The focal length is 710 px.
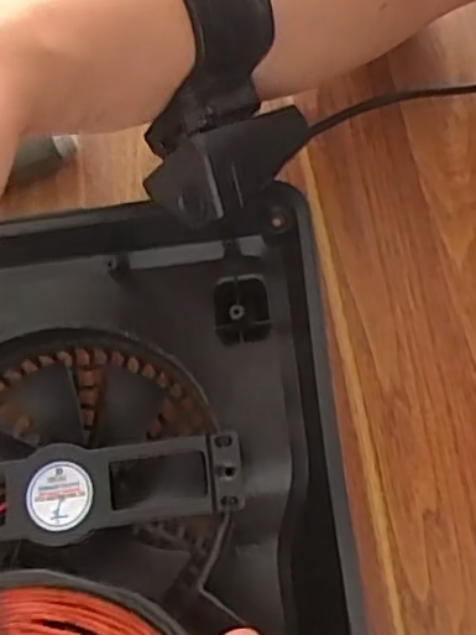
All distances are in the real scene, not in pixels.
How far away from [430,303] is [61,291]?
0.566ft

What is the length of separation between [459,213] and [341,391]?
10.8 centimetres

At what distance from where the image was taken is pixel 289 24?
10.47 inches

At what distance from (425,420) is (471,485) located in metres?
0.034

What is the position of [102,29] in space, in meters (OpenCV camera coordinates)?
(-0.038, -0.083, 0.200)

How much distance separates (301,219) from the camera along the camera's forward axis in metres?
0.310

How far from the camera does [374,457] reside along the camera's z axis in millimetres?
320

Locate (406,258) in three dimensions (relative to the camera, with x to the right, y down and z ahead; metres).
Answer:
(0.083, -0.030, 0.344)

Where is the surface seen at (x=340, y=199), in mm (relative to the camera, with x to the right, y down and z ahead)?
(53, -61, 355)

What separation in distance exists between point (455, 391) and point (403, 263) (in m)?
0.066

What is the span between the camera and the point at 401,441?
12.65 inches

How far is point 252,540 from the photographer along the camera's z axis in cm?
29.7

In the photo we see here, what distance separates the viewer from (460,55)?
14.53 inches

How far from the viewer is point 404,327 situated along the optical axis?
0.335m

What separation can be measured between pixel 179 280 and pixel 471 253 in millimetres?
142

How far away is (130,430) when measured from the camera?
315mm

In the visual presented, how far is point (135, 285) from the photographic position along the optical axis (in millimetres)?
326
